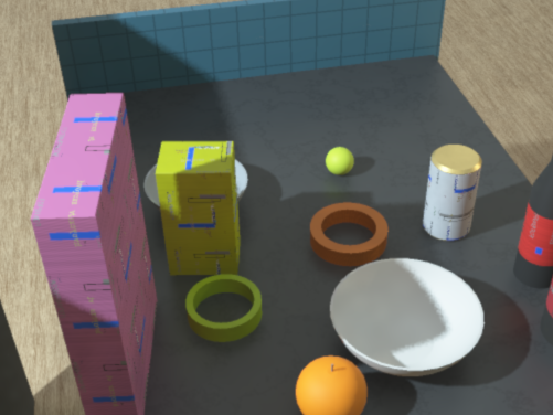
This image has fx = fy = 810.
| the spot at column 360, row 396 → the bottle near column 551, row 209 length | 33 centimetres |
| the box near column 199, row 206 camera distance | 100 centimetres |
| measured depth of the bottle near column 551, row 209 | 96 centimetres |
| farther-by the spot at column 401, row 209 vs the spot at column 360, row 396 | 32 centimetres |
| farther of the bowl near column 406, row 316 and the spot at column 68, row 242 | the bowl near column 406, row 316 |
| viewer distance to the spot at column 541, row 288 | 104 centimetres |
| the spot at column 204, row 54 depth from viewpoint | 142 centimetres |
